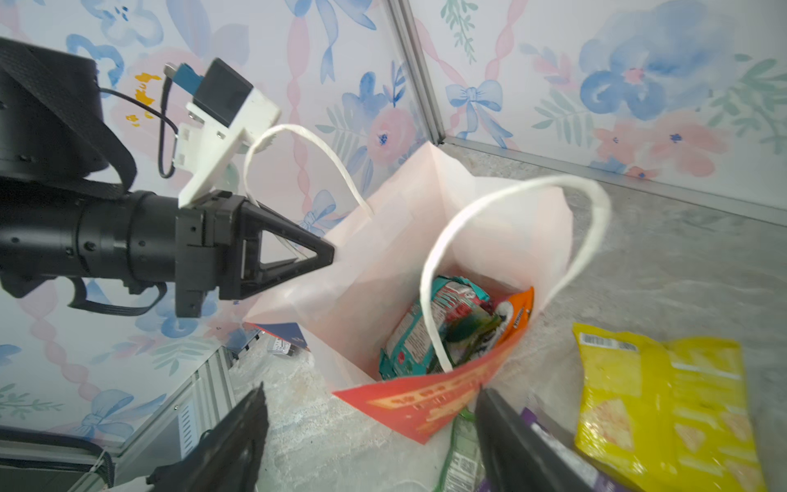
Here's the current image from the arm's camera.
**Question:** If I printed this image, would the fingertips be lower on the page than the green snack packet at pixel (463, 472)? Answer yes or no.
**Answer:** no

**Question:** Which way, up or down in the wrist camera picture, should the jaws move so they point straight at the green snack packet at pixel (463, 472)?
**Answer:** down

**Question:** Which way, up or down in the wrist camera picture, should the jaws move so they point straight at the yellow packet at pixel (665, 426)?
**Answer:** down

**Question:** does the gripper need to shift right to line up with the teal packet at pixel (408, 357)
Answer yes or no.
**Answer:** yes

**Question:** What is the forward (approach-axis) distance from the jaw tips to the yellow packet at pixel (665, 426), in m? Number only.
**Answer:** 0.096

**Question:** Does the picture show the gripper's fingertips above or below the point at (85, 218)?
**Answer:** below

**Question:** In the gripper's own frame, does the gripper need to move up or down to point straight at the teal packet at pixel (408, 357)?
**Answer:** down

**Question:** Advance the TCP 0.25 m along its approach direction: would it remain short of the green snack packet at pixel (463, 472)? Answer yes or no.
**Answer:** no

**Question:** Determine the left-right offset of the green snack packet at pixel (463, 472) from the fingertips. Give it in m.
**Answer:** right: 0.105

